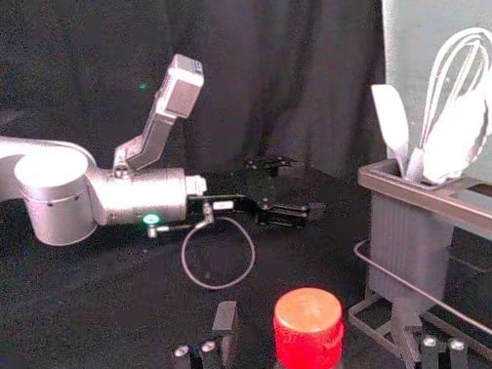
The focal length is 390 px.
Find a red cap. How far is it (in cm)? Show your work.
Location: (308, 331)
Edges: (273, 332), (344, 332)
Size in the image = 344 - 273 = 71 px
Physical size ≈ 3.0 cm
Depth = focal length * physical size / size in the image = 390 * 3.0 / 71 = 16.5 cm
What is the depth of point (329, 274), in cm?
45.8
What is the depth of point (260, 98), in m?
0.905
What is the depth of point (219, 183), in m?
0.434
